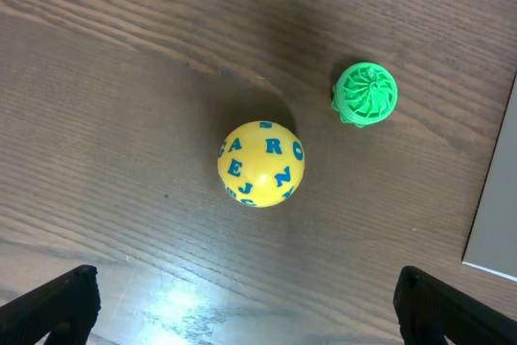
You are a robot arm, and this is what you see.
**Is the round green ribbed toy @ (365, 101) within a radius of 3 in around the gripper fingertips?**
nope

